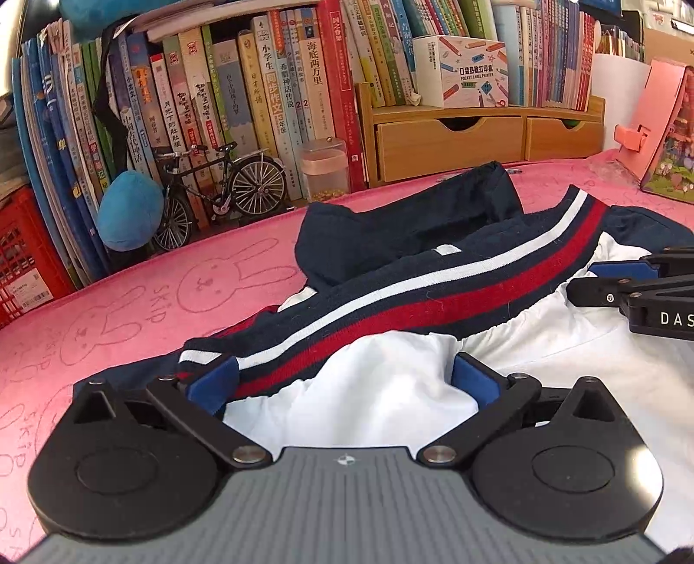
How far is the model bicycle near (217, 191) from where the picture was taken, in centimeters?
32.4 centimeters

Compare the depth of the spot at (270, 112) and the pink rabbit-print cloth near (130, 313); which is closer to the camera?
the pink rabbit-print cloth near (130, 313)

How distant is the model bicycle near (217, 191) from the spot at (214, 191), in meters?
0.004 meters

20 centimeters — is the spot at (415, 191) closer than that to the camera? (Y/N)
N

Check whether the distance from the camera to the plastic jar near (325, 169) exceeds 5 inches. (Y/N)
Y

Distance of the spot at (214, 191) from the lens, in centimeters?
32.3 centimeters

